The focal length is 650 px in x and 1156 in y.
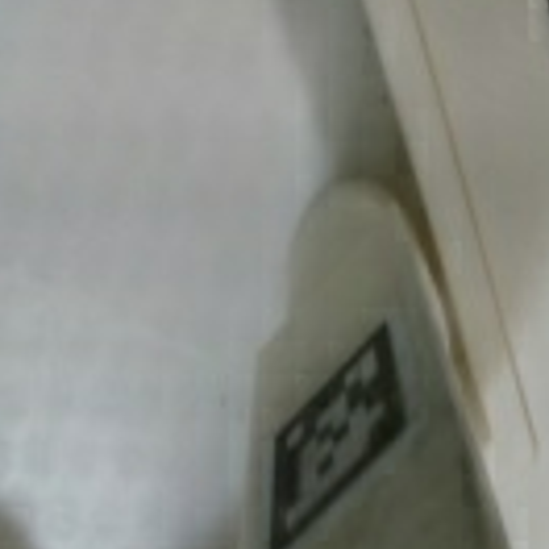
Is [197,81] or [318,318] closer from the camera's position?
[318,318]

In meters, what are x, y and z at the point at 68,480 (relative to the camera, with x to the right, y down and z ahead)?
(-0.048, 0.027, 0.158)

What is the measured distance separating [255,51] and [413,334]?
6.3 centimetres

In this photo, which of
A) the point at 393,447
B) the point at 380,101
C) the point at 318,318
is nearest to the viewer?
the point at 393,447

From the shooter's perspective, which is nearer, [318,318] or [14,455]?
[318,318]

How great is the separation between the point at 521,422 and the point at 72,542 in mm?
104

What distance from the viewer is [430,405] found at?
7.7 centimetres

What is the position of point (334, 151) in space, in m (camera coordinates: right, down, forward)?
(0.013, -0.015, 0.142)

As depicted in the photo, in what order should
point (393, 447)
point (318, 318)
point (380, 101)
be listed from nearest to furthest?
point (393, 447) → point (318, 318) → point (380, 101)

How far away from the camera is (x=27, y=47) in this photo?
141 mm

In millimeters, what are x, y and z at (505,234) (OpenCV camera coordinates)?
(42, -4, 117)

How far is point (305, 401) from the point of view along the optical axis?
0.100 m

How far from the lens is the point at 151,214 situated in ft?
0.479

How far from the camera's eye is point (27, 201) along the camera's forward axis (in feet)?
0.481

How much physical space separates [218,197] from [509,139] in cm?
6.2

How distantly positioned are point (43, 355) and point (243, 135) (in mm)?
53

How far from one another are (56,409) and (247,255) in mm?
48

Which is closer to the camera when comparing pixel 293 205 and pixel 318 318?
pixel 318 318

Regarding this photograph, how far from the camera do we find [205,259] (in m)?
0.147

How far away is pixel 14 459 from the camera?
15.7cm

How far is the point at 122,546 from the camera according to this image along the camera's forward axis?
16.0 cm

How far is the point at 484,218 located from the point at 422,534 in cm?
6.0

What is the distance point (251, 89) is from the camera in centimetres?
14.1
